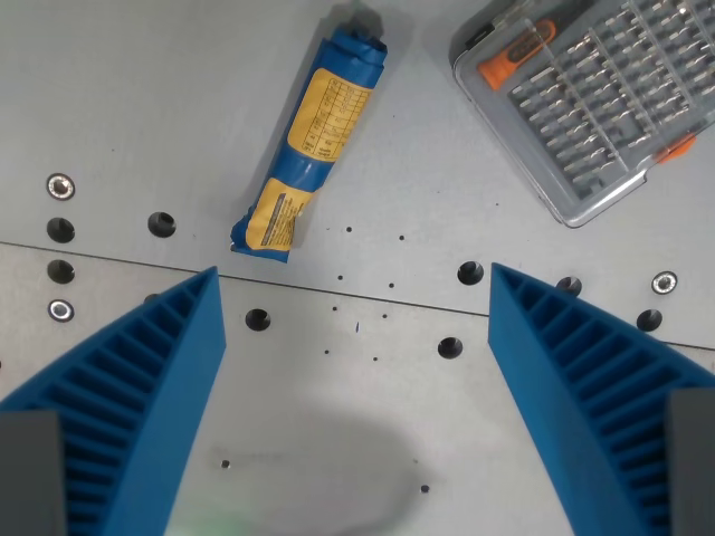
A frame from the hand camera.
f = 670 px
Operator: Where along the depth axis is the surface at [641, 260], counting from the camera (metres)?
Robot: around 0.468 metres
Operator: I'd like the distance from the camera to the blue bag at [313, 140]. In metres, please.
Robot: around 0.392 metres
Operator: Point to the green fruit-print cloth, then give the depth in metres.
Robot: I can't spot any green fruit-print cloth.
